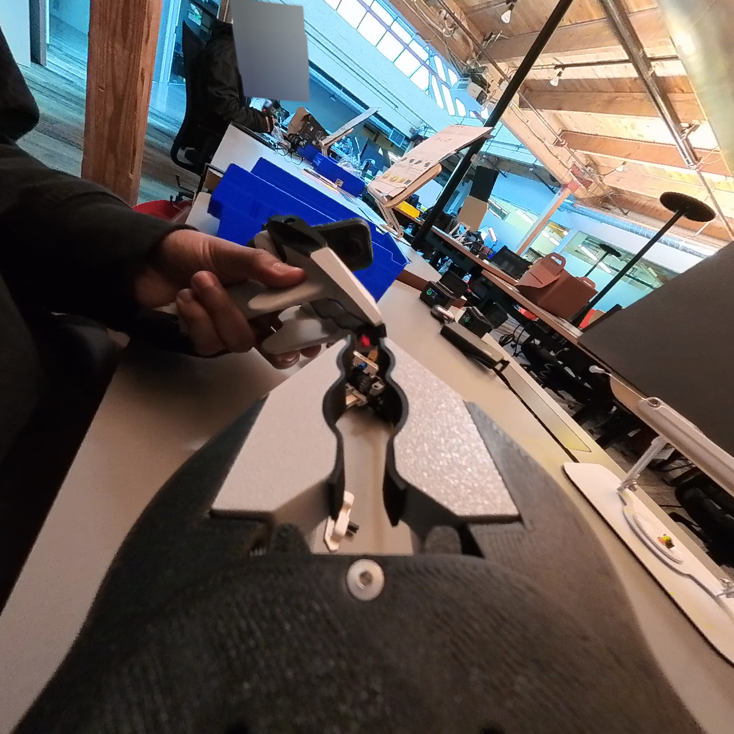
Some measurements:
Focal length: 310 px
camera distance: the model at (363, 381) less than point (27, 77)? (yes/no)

Yes.

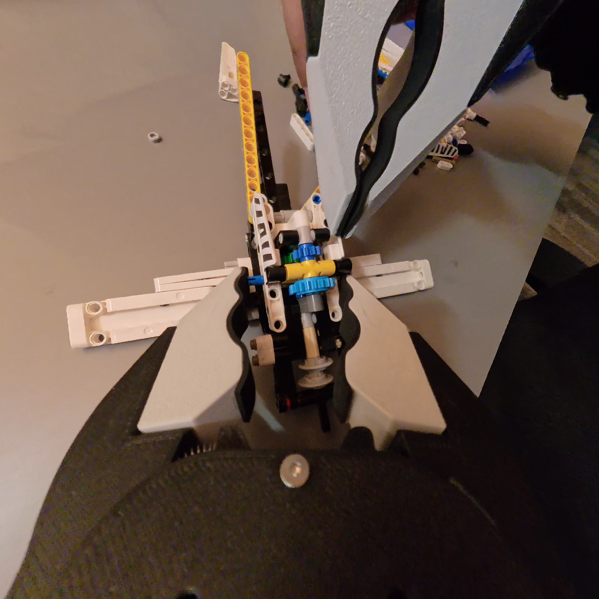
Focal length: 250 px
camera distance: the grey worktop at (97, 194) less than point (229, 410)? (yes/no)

No.

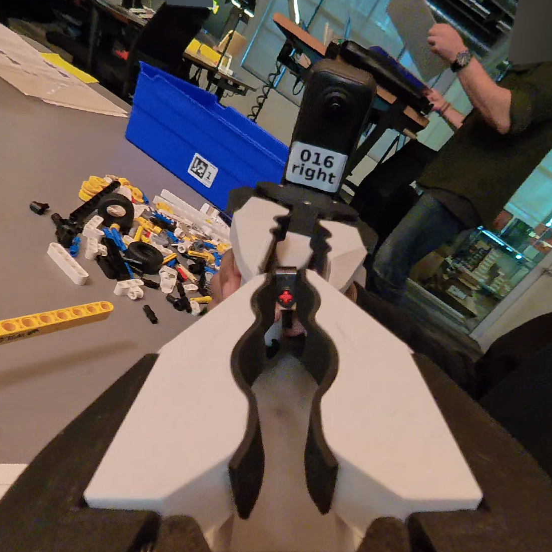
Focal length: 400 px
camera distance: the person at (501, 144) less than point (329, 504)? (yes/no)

No.

